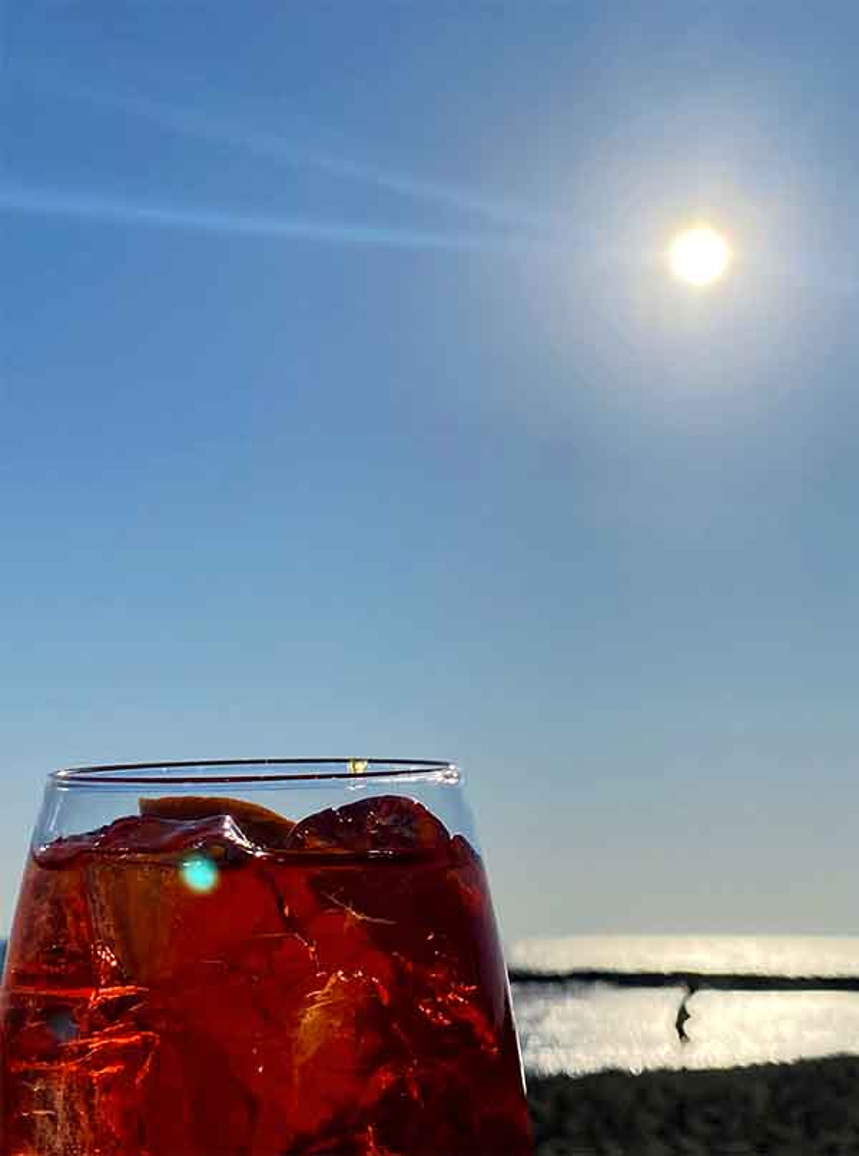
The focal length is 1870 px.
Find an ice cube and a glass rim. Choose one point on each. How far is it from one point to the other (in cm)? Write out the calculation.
Ice cube: pixel (371, 827), depth ≈ 31.0 cm
Glass rim: pixel (255, 772), depth ≈ 33.0 cm
Gap in the image plane ≈ 2.2 cm
Depth gap = 33.0 − 31.0 = 2.0 cm
Distance = √(gap in the image plane² + depth gap²) = √(2.2² + 2.0²) = 3.0 cm
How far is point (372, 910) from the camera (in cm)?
31.0
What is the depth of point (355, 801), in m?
0.310
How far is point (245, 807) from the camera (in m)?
0.314
